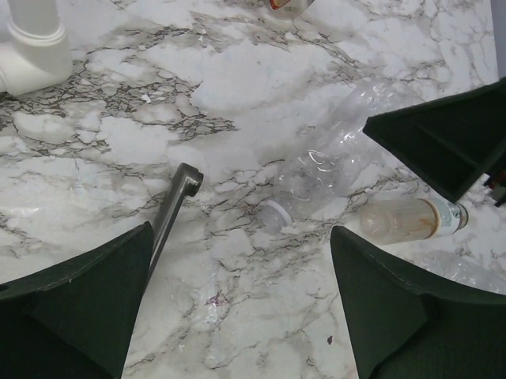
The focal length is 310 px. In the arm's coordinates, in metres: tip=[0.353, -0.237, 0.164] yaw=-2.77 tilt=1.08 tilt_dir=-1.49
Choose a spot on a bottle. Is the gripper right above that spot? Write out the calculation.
Bottle: pixel (389, 221)
Spot straight below the gripper: (168, 233)
Offset right in the image ≈ 0.239 m
Offset up in the image ≈ 0.014 m
Image right, in the arm's axes = (cos(yaw), sin(yaw)) = (cos(-2.77), sin(-2.77)) = (-0.932, -0.363)
Image up, in the arm's axes = (-sin(yaw), cos(yaw)) = (0.363, -0.932)
Move = offset right * image right + offset up * image up = 0.239 * (-0.932, -0.363) + 0.014 * (0.363, -0.932) = (-0.218, -0.100) m
Target = tip + move = (0.353, -0.237) + (-0.218, -0.100) = (0.135, -0.337) m
Length of the move = sqrt((-0.218)^2 + (-0.100)^2) = 0.240 m
Lined up (within 0.02 m)? 0.240 >= 0.02, so no
